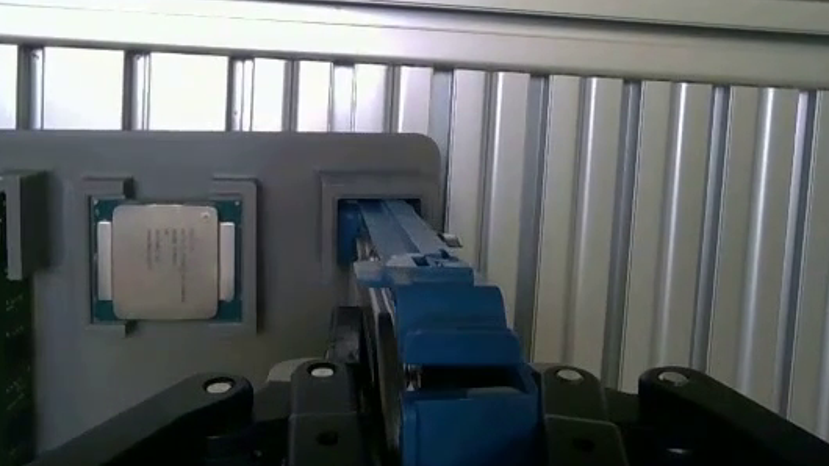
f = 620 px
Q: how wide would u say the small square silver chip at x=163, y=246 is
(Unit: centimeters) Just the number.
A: 3.7
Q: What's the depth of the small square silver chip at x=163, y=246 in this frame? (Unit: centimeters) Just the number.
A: 22.0
